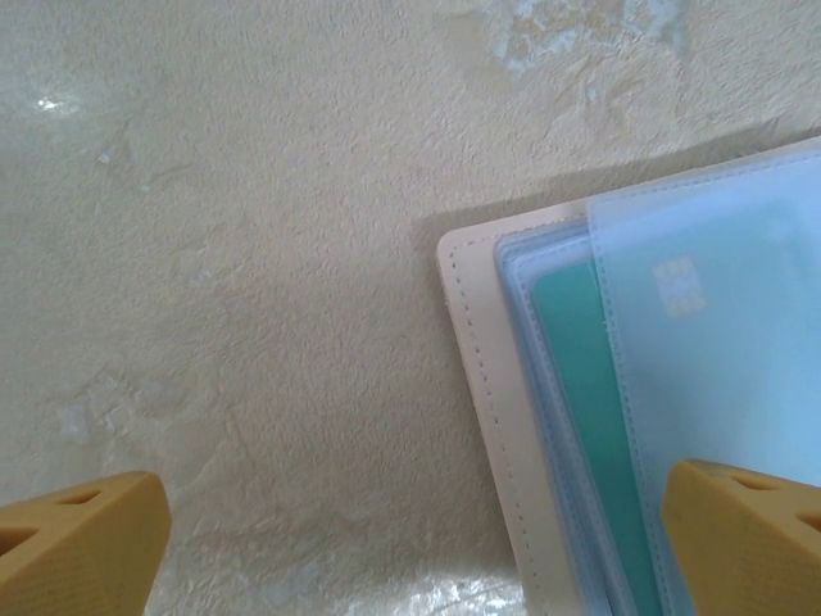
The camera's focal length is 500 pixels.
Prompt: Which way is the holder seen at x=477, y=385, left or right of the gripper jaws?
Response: Right

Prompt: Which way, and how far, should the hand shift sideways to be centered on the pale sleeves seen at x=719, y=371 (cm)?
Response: Right by 7.0 cm

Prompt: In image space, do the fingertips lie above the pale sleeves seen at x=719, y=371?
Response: No

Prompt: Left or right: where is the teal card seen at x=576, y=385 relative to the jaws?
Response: Right

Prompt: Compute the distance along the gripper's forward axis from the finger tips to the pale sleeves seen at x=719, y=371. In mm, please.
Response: Roughly 26 mm

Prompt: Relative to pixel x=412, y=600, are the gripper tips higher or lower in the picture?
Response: Higher

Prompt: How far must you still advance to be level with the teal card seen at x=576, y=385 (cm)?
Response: Roughly 2.5 cm

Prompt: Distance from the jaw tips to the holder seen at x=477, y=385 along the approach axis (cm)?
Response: Roughly 2.1 cm

